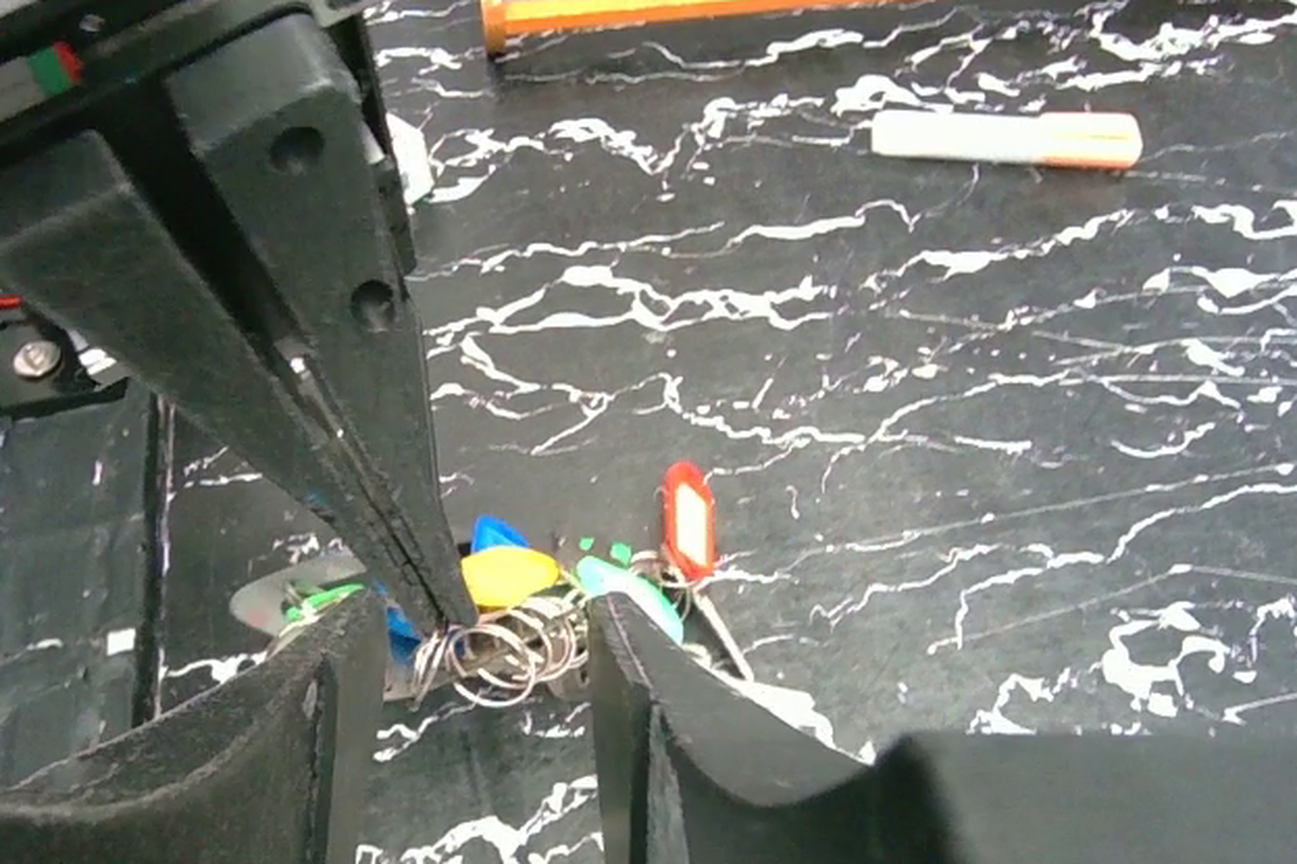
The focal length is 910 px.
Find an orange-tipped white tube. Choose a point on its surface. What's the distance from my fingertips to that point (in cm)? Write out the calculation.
Where the fingertips would meet: pixel (482, 609), depth ≈ 14.9 cm
Orange-tipped white tube: pixel (1058, 138), depth ≈ 41.1 cm
Forward = object depth - fingertip depth = 41.1 - 14.9 = 26.2 cm
Right of the fingertips ≈ 25.1 cm
Down from the fingertips ≈ -18.5 cm
Total distance = sqrt(forward^2 + right^2 + down^2) = sqrt(26.2^2 + 25.1^2 + (-18.5)^2) = 40.7 cm
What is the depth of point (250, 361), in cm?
14.8
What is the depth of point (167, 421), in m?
0.37
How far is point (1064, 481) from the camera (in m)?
0.33
